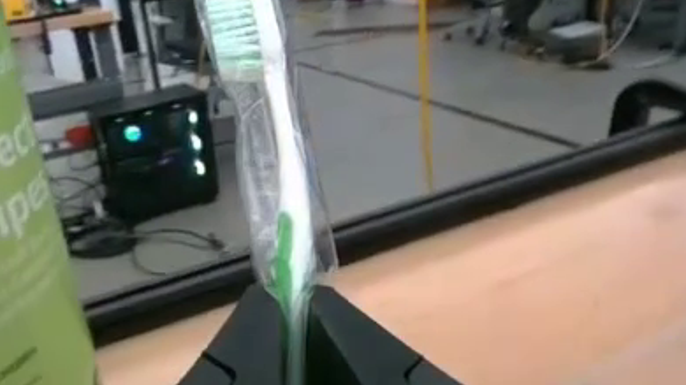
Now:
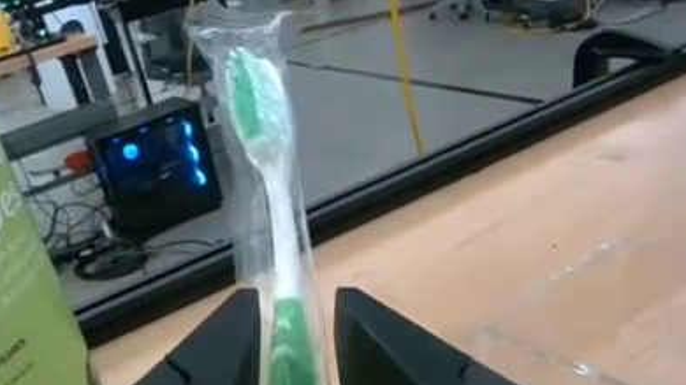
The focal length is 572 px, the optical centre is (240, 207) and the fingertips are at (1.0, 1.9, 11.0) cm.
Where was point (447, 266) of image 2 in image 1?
[479, 308]
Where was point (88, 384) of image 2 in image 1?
out of view
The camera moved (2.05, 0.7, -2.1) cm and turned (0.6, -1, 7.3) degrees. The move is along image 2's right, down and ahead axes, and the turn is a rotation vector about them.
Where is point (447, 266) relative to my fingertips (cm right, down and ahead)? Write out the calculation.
In image 1: (479, 308)
Lens distortion: small
With the camera's turn undone = (479, 308) rotated by (-0.6, 1, -7.3) degrees = (503, 283)
Shift in x = 503 - 447 = 56 px
Pixels from centre = 503 - 240 = 263 px
Depth = (focal length * move right - pixels from centre * move ahead) / shift = (572 * 2.05 - 263 * (-2.1)) / 56 = (1172.6 - (-552.3)) / 56 = 1724.9 / 56 = 30.8 cm
Right of the camera = (x - centre x) * depth / focal length = (447 - 240) * 30.8 / 572 = 11.1 cm
Down from the camera = (y - centre y) * depth / focal length = (266 - 207) * 30.8 / 572 = 3.2 cm
Offset = (right, down, depth) - fingertips = (11.1, 3.2, 30.8) - (1.0, 1.9, 11.0) = (10.1, 1.3, 19.8) cm
Would the fingertips close on that exact spot? no
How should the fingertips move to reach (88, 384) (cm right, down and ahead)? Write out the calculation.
In image 1: out of view, so can't triangulate
Estimated depth ≈ 23.0 cm
Right of the camera = (x - centre x) * depth / focal length = (88 - 240) * 23.0 / 572 = -6.1 cm
Down from the camera = (y - centre y) * depth / focal length = (384 - 207) * 23.0 / 572 = 7.1 cm
Offset = (right, down, depth) - fingertips = (-6.1, 7.1, 23.0) - (1.0, 1.9, 11.0) = (-7.1, 5.2, 12.0) cm
Would the fingertips close on that exact spot? no
